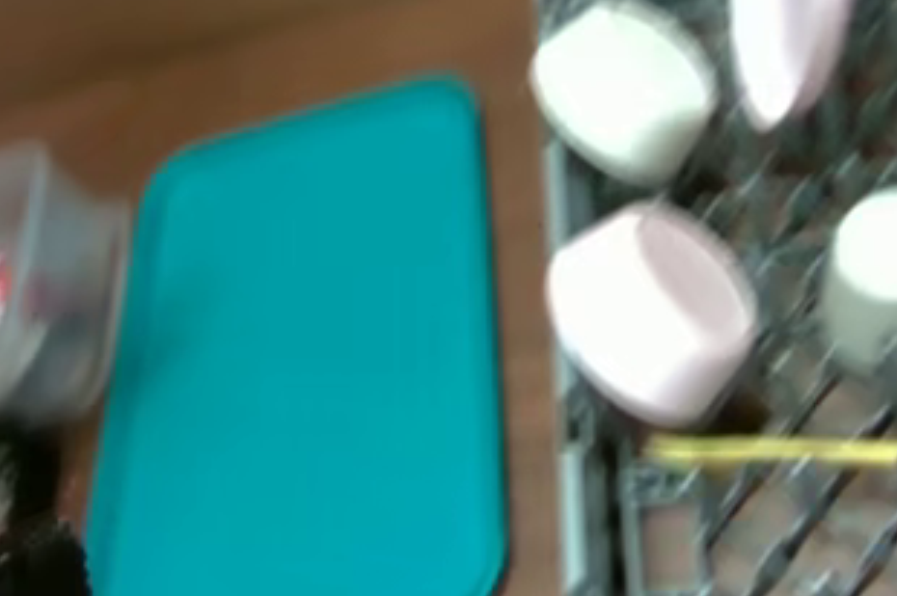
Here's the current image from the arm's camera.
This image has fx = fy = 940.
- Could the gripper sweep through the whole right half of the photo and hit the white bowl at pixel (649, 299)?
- yes
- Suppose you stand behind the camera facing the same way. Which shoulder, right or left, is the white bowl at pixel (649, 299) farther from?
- left
